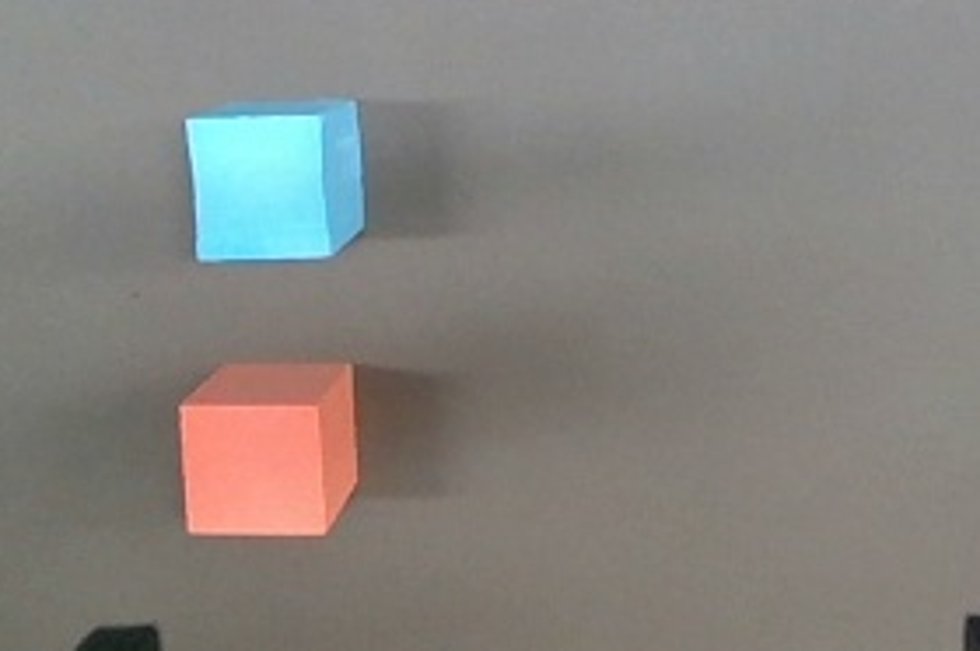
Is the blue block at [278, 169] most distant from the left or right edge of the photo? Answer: right
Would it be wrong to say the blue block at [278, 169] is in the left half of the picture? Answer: no
